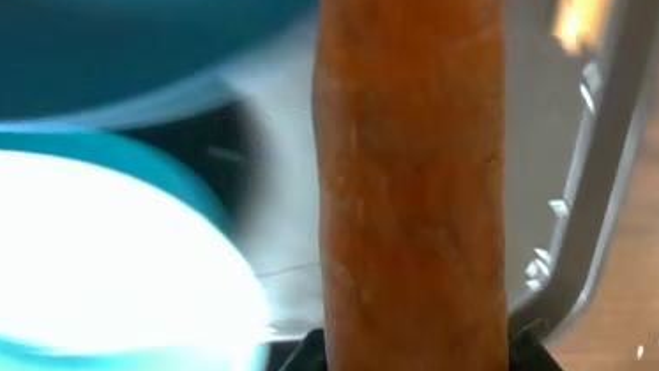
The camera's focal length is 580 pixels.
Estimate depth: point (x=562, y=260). Approximately 23.7 cm
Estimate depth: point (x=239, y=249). Approximately 21.8 cm
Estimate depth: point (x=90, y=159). Approximately 15.6 cm
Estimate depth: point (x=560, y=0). Approximately 18.4 cm
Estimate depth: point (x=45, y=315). Approximately 21.5 cm
